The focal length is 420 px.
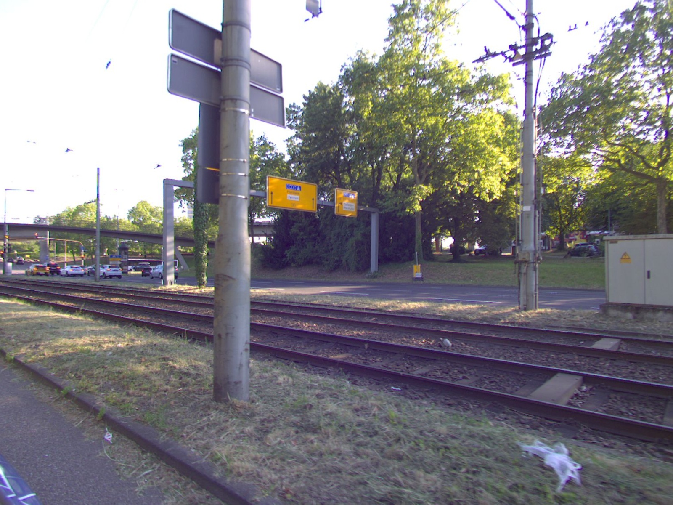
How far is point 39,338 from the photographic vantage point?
7.10 m

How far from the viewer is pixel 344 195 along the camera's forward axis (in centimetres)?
3269

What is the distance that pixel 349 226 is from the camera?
4029cm

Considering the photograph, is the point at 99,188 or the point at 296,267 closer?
the point at 99,188

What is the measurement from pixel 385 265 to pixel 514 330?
29.6 metres

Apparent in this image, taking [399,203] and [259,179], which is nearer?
[399,203]

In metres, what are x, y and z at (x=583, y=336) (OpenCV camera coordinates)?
(4.72, 1.57, 8.16)

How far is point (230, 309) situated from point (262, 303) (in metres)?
2.27

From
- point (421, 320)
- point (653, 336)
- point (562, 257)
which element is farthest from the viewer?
point (562, 257)

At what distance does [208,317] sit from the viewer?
10585mm

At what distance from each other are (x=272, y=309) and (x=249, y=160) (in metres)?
10.4

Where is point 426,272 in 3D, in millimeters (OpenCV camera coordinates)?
(7275, 1607, 34213)

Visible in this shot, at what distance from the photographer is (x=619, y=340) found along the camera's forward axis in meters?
7.64

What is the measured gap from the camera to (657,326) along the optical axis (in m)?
8.36

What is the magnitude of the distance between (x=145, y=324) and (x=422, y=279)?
24.1 m

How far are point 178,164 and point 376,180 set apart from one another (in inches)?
1248

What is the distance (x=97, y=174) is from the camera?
30218 millimetres

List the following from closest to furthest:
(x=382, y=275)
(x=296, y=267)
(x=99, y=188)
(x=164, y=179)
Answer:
1. (x=164, y=179)
2. (x=99, y=188)
3. (x=382, y=275)
4. (x=296, y=267)

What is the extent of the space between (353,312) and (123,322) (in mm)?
6287

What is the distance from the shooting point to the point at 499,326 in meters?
9.18

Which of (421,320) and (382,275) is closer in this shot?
(421,320)

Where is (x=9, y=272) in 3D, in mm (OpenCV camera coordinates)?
(-35970, 2139, 45217)

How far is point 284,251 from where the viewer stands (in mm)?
46664
